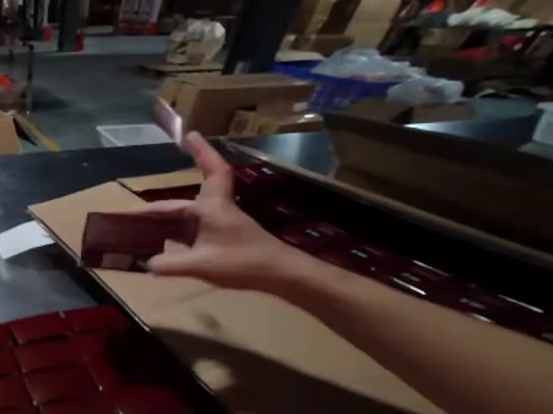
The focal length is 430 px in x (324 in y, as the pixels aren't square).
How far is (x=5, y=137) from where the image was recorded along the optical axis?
6.374 ft

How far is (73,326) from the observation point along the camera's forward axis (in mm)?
419

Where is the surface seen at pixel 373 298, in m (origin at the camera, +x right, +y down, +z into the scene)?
(0.054, 0.074, 0.335)

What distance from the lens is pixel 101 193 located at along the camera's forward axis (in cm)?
70.3

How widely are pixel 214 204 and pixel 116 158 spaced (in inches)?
34.85

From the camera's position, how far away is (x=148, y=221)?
1.134ft

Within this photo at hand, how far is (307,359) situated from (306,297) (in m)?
0.148

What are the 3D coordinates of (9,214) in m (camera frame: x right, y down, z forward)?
(-0.432, -0.005, 0.735)

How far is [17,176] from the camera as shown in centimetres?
90.0

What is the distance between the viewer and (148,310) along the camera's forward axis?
0.476 meters

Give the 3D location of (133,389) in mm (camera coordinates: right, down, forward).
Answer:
(-97, 209, 369)

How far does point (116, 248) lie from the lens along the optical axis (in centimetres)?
33.8

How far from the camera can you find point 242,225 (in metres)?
0.338

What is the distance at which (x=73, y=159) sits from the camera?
1059mm
